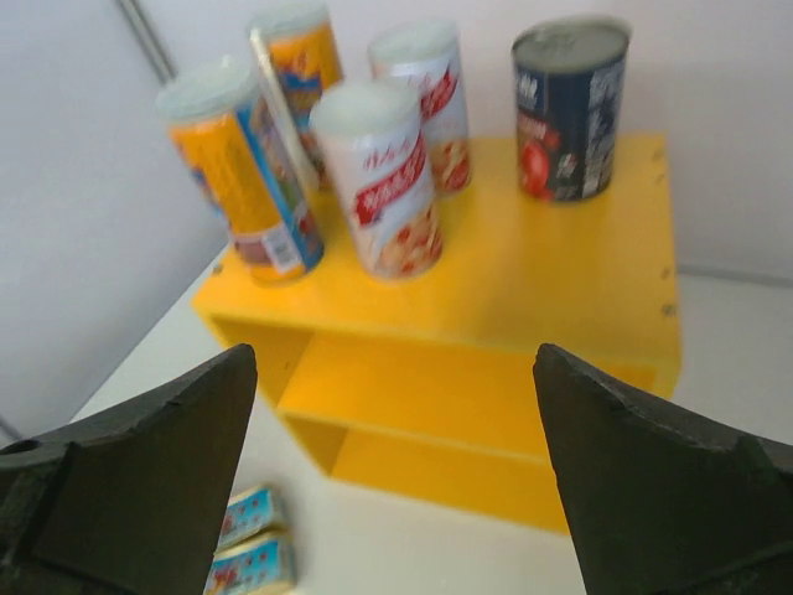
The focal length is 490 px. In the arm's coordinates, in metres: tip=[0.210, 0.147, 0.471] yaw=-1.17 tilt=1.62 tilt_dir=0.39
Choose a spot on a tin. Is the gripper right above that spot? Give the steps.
Tin: pixel (367, 123)
Spot straight below the gripper: (441, 493)
Offset right in the picture ≈ -0.017 m
Offset up in the picture ≈ 0.159 m
Picture right, in the arm's axes = (cos(yaw), sin(yaw)) = (cos(-1.17), sin(-1.17)) = (0.390, -0.921)
Picture up, in the arm's axes = (-sin(yaw), cos(yaw)) = (0.921, 0.390)
Move = offset right · picture right + offset up · picture up = -0.017 · (0.390, -0.921) + 0.159 · (0.921, 0.390) = (0.140, 0.078) m
Goal = tip + move = (0.210, 0.147) + (0.140, 0.078) = (0.350, 0.225) m
Length of the move = √(0.140² + 0.078²) = 0.160 m
Lined up (within 0.02 m)? 0.160 ≥ 0.02, so no
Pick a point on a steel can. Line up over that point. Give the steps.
Steel can: pixel (568, 61)
Spot straight below the gripper: (441, 493)
Offset right in the picture ≈ 0.104 m
Offset up in the picture ≈ 0.218 m
Picture right, in the arm's axes = (cos(yaw), sin(yaw)) = (cos(-1.17), sin(-1.17)) = (0.390, -0.921)
Picture up, in the arm's axes = (-sin(yaw), cos(yaw)) = (0.921, 0.390)
Move = offset right · picture right + offset up · picture up = 0.104 · (0.390, -0.921) + 0.218 · (0.921, 0.390) = (0.241, -0.011) m
Goal = tip + move = (0.210, 0.147) + (0.241, -0.011) = (0.451, 0.136) m
Length of the move = √(0.241² + (-0.011)²) = 0.241 m
Lined up before the move (within 0.02 m)? 0.241 ≥ 0.02, so no
